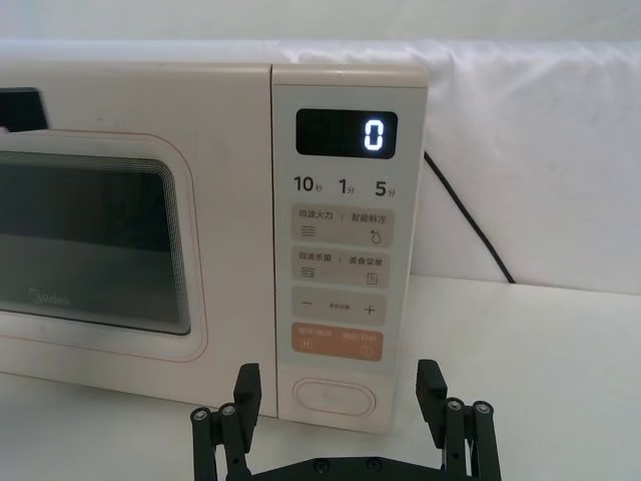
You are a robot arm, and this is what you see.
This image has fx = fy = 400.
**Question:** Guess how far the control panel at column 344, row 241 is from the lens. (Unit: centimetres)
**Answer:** approx. 22.3 centimetres

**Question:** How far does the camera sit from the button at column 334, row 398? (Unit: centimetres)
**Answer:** approx. 26.7 centimetres

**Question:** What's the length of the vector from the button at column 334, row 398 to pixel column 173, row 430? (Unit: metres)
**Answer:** approx. 0.124 metres

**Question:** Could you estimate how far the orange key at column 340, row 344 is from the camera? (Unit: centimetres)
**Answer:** approx. 24.9 centimetres

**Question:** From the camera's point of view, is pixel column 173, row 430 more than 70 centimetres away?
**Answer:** no

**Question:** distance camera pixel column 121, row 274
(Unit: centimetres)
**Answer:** approx. 26.6 centimetres

